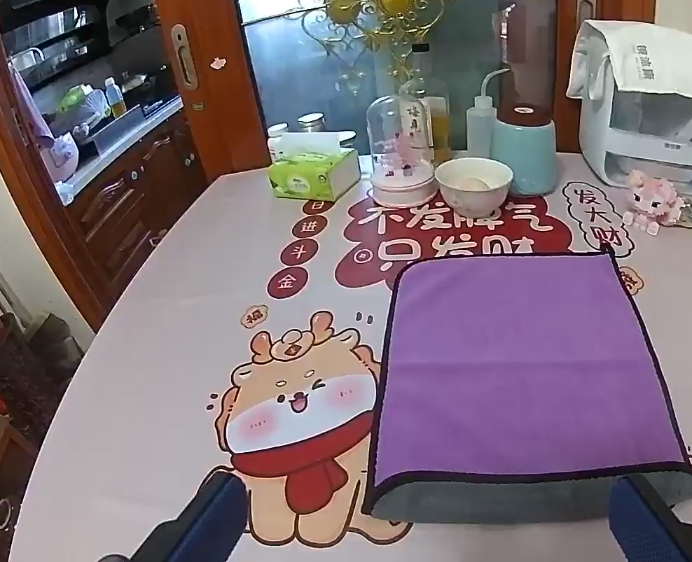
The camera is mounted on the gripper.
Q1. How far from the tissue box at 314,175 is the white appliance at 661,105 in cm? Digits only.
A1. 58.7

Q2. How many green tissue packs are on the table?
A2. There is one green tissue pack.

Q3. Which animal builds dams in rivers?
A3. The beaver

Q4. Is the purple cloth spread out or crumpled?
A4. Spread out flat

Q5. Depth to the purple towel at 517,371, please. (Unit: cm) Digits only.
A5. 38.9

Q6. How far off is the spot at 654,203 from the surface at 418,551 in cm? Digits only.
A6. 56.8

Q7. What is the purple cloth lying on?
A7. A table with a cartoon-printed cover

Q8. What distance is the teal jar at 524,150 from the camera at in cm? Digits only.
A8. 59.4

